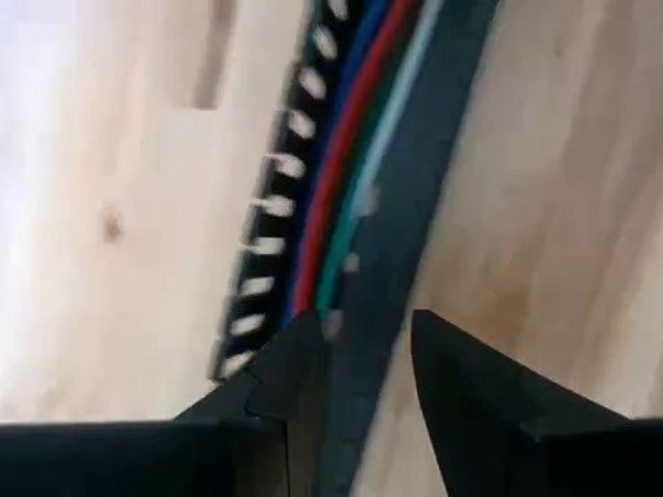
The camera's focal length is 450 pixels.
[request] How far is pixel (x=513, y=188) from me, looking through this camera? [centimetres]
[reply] 15.0
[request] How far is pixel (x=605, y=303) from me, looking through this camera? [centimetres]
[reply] 14.4
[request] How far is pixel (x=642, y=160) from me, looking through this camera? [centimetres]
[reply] 14.3
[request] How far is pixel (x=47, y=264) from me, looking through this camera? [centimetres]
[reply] 19.9
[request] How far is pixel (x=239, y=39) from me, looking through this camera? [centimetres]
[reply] 17.8
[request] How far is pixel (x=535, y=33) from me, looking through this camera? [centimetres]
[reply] 15.1
